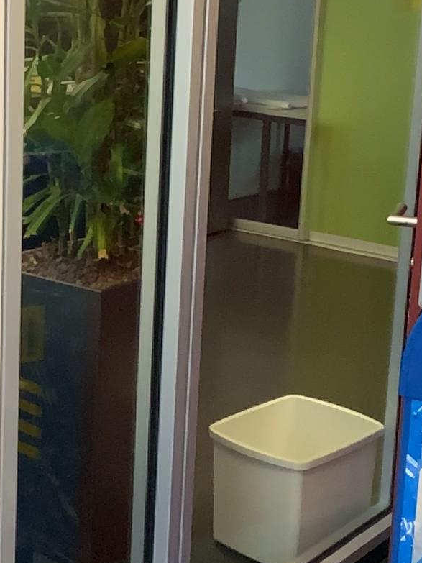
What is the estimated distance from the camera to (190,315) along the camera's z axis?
2.10m

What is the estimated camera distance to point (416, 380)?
1.74 meters

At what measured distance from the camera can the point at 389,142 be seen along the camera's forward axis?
9.36 ft

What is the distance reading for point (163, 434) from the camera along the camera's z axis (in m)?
2.17

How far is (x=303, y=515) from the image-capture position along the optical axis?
2.96 m

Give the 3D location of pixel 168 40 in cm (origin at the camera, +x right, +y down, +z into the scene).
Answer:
(-7, -42, 196)

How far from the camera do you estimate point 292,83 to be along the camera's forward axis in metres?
2.81

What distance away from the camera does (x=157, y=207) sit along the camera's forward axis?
2076mm

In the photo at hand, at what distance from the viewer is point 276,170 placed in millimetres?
2718

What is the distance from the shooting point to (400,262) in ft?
9.38
